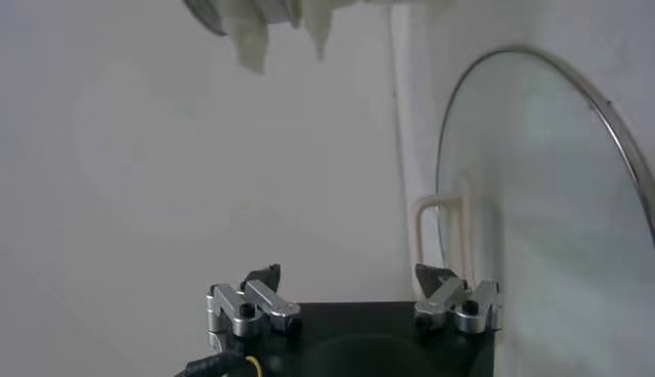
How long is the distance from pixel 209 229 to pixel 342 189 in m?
0.272

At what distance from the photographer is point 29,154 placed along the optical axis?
636 mm

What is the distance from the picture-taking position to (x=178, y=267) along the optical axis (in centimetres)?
66.8

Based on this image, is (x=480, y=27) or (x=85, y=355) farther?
(x=85, y=355)

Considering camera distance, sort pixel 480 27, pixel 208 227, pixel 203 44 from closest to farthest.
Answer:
pixel 480 27 → pixel 203 44 → pixel 208 227

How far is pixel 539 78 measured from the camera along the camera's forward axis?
0.660 feet

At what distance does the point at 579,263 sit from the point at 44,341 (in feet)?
3.050

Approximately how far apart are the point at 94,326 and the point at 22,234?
23.0cm

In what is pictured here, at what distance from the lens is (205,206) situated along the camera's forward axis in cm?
64.9

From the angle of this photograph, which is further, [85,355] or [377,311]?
[85,355]

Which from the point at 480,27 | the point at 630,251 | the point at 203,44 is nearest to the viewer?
the point at 630,251

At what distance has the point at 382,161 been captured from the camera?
63.4 centimetres

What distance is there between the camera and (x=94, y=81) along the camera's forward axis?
2.009 feet

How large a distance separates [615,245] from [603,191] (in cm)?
2.7

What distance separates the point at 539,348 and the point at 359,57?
1.716 feet

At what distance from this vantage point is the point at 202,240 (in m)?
0.659

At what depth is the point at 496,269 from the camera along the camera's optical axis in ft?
0.924

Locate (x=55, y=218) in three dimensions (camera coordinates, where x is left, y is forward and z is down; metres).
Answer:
(0.539, 0.652, 0.053)

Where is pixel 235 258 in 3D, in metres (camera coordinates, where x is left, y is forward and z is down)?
(0.188, 0.664, 0.132)

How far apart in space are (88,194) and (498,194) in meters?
0.711

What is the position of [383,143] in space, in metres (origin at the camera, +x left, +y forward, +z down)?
(-0.098, 0.629, -0.089)

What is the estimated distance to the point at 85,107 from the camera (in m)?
0.620

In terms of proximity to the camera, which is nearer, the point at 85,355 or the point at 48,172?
the point at 48,172
